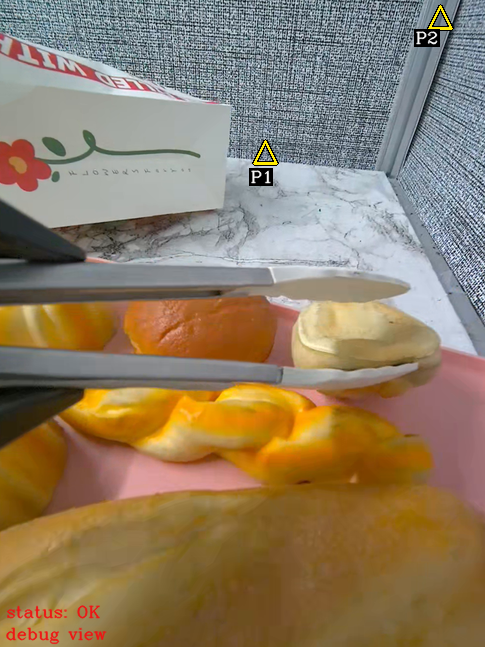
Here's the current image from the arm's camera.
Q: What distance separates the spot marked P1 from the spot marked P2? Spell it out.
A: Twelve inches.
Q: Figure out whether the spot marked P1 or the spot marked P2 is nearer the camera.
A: The spot marked P2.
